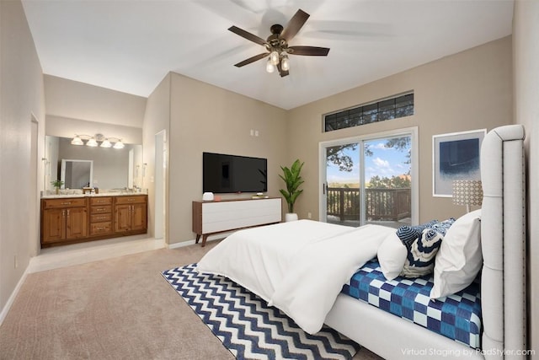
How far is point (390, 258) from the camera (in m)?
1.475
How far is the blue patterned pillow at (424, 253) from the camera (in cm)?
140.7
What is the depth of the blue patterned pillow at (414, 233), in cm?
146.3
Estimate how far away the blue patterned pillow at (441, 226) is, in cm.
171.6
